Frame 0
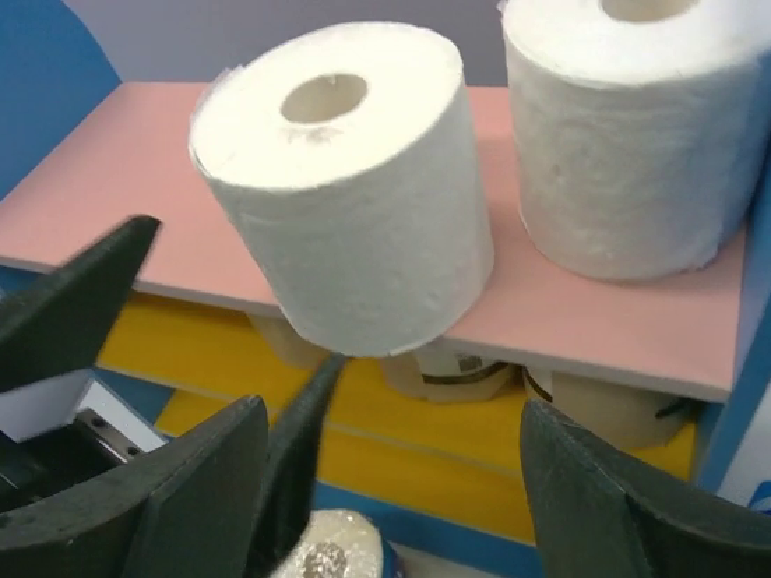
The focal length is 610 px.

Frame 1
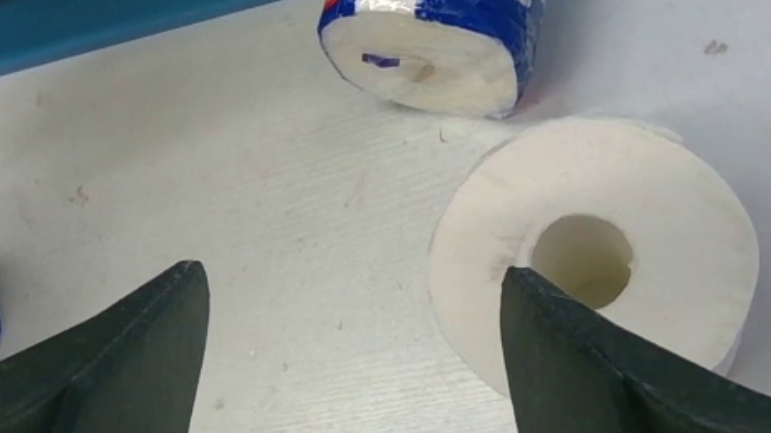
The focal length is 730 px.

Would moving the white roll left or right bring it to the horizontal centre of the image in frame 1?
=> left
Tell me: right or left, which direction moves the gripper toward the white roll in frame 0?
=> right
